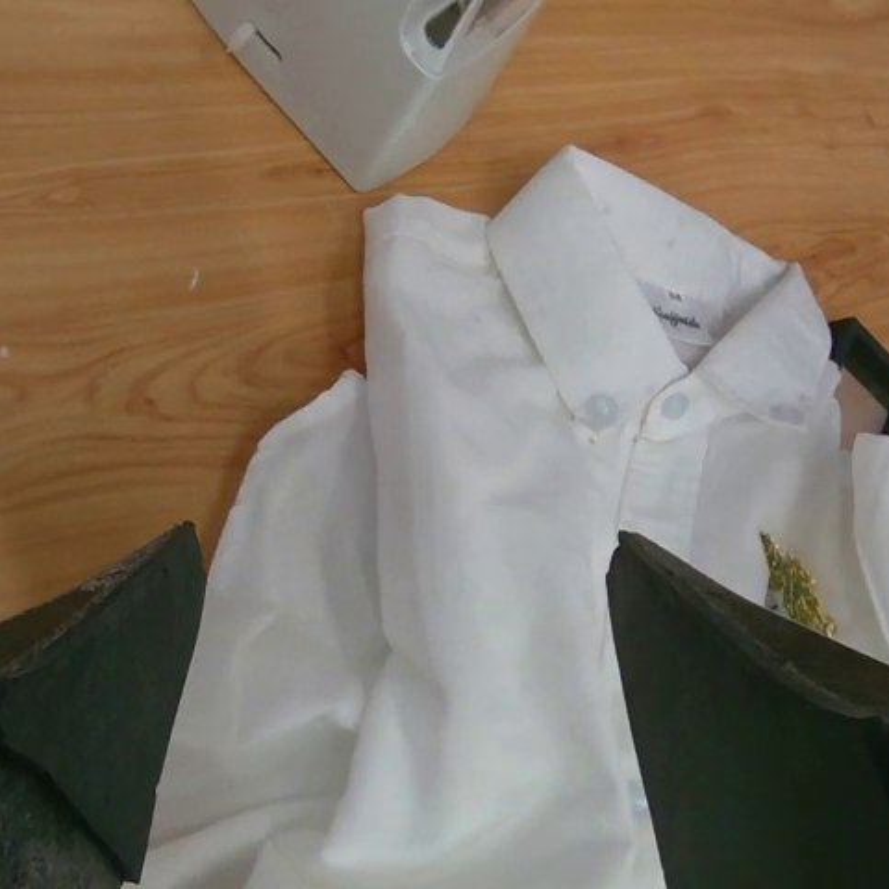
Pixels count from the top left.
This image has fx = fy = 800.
how far is the shirt located at 591,402 in front of gripper along the direction its pointing
approximately 12.8 centimeters

In this wrist-cam shot, is the gold brooch located at 793,588 on the left or the right side of the fingers?
right

The shirt located at 591,402, left of the hand or right of it?
right

In the direction the gripper is pointing, how far off is the gold brooch located at 793,588?
approximately 7.0 centimeters

